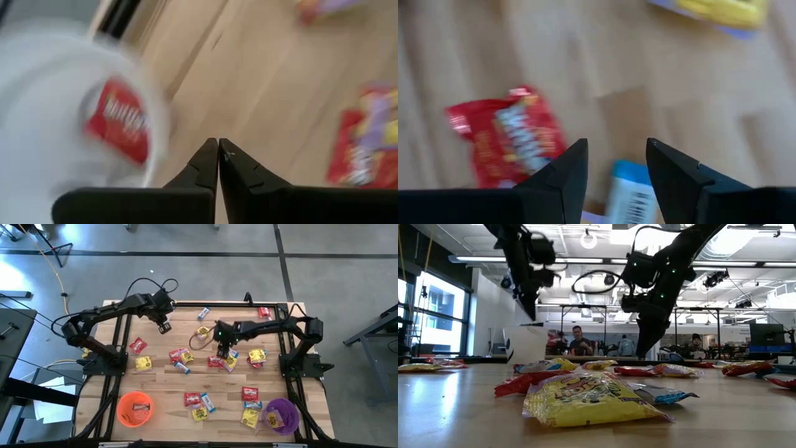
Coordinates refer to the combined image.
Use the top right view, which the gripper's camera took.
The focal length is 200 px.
With respect to the fingers, the red packet near [504, 140] is located on the left.
Before approaching the blue-and-white bar near [631, 196], the arm must first move 1 cm right and 4 cm down.
